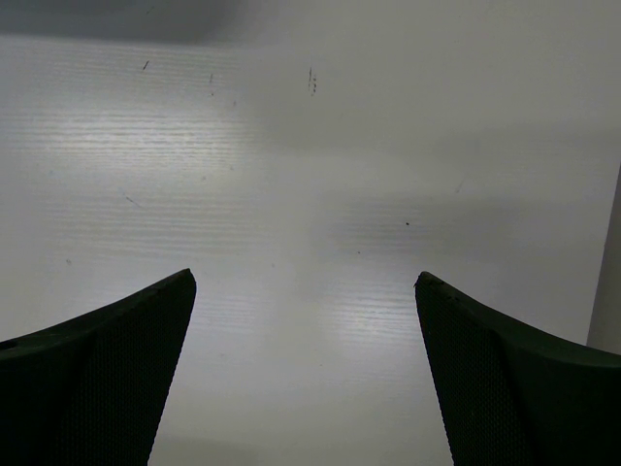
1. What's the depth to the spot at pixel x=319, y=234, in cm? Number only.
29.1
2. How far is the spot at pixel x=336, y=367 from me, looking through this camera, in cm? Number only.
31.4
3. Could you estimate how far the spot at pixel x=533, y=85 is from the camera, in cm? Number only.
26.9
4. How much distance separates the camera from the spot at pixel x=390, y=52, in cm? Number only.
26.4
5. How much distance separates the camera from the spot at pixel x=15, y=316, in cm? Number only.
30.3
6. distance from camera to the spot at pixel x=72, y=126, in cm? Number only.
27.3
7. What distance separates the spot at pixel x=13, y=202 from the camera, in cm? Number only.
28.4
